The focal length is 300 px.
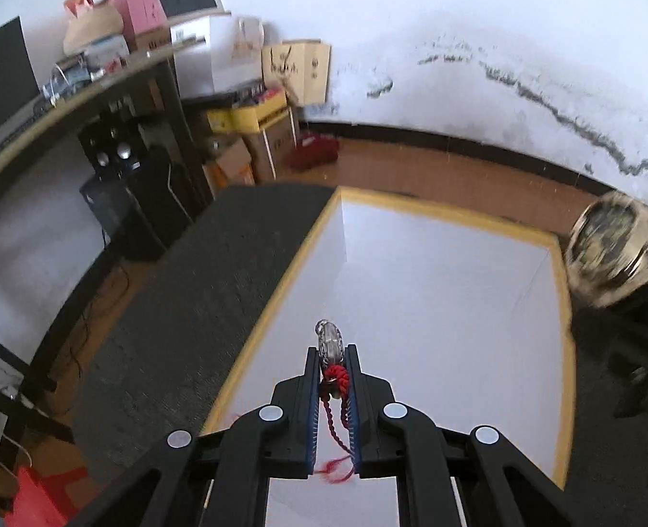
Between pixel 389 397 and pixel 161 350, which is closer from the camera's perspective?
pixel 389 397

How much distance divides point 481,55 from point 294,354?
1.48 m

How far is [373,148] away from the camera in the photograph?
1.49 m

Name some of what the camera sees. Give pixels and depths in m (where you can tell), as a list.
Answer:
- dark-covered table (168,335): 0.333 m
- small silver pendant (329,343): 0.114 m
- red braided cord (338,377)

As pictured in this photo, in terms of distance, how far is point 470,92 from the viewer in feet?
3.71

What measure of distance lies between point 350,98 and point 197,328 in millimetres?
1458

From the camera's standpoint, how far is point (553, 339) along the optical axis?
197 mm

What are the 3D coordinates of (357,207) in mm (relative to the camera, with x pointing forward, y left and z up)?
(313, -36, 61)

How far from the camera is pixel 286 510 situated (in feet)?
0.64

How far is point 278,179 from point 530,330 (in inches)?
50.29

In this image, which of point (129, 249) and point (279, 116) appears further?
point (279, 116)

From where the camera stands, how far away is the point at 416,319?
312mm

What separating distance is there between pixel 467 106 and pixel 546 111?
426 mm

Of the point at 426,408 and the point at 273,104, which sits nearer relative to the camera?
the point at 426,408

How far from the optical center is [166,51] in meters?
0.53

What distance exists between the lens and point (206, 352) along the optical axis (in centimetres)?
31.4

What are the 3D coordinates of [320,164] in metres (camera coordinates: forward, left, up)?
(1.419, 0.019, 0.494)

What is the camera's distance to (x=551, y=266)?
23.2 cm
